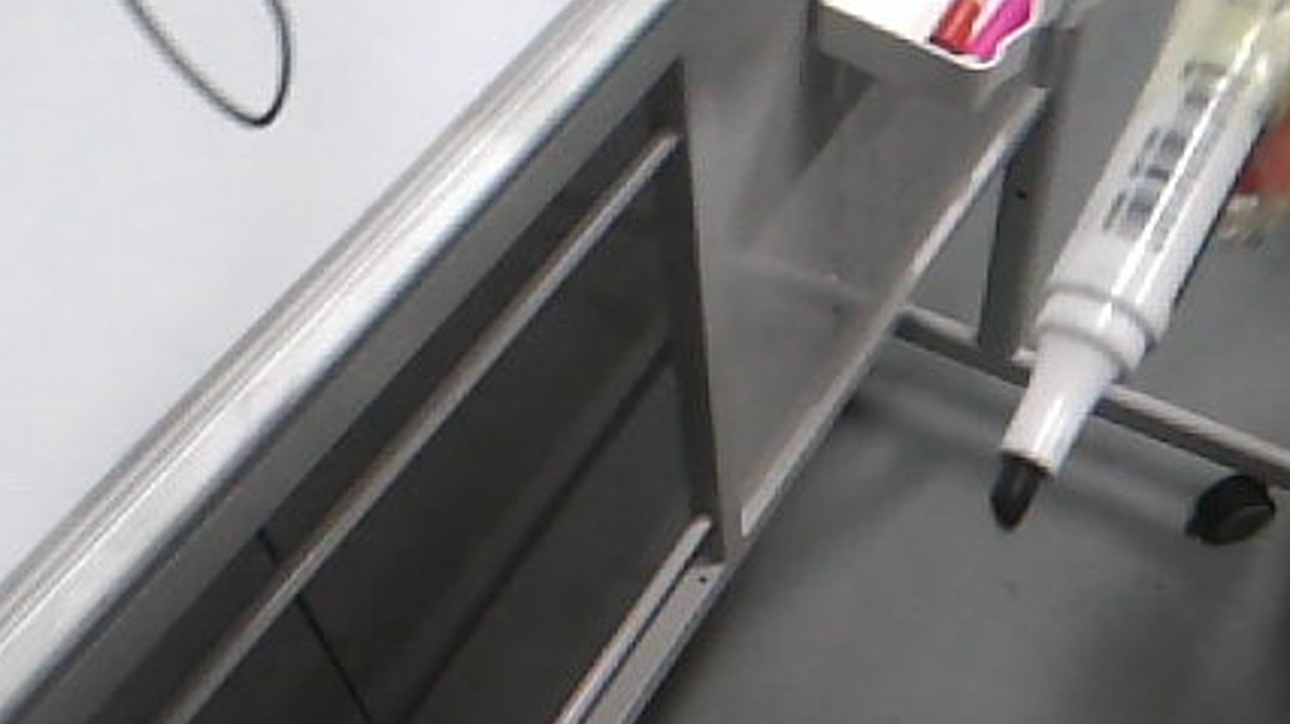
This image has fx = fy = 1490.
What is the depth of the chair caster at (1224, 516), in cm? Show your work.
Actual size ≈ 7.0 cm
Opposite edges: (1195, 536), (1265, 489)
Apparent size = √((1265 - 1195)² + (536 - 489)²) = 84 px
Distance = focal length × actual size / apparent size = 1490 × 7.0 / 84 = 124.2 cm
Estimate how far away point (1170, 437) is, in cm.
128.6
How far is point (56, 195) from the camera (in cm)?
31.1
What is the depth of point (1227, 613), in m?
1.24
